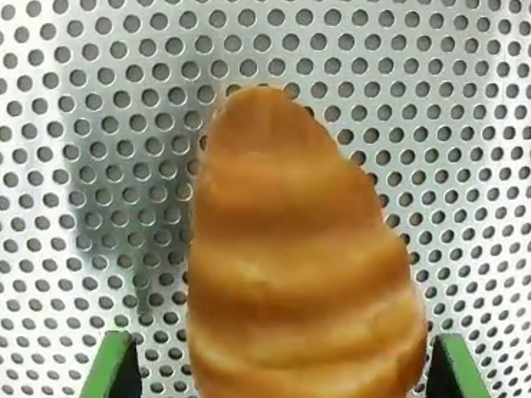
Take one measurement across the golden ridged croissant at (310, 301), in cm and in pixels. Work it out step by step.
True size ≈ 6.2 cm
Opposite edges: (188, 301), (421, 301)
Size in the image = 421 - 188 = 233 px
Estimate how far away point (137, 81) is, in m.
0.140
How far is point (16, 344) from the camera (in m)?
0.156
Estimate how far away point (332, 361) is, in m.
0.122
